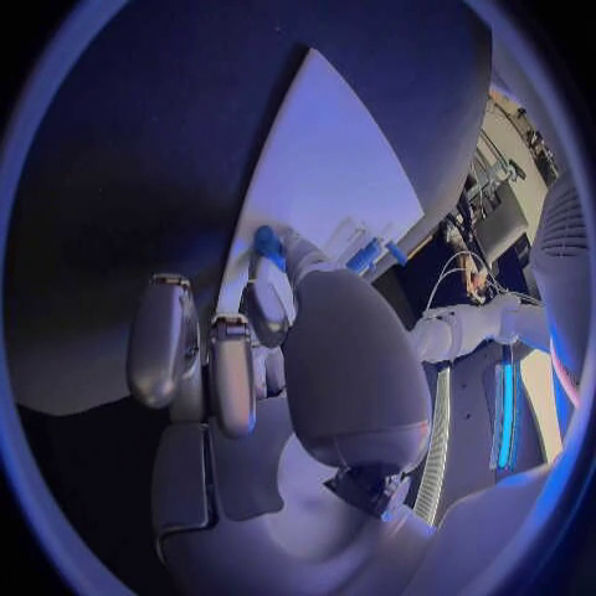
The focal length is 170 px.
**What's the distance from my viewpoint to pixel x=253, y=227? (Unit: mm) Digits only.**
108

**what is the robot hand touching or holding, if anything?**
it seems to be holding a small blue object between its fingertips.

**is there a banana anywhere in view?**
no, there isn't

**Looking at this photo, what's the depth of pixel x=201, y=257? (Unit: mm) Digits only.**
107

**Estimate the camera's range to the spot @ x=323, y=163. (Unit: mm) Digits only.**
90

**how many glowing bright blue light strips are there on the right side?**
just one

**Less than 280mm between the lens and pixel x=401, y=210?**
Yes.

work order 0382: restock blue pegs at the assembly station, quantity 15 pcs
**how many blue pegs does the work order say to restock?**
the work order says to restock 15 pcs.

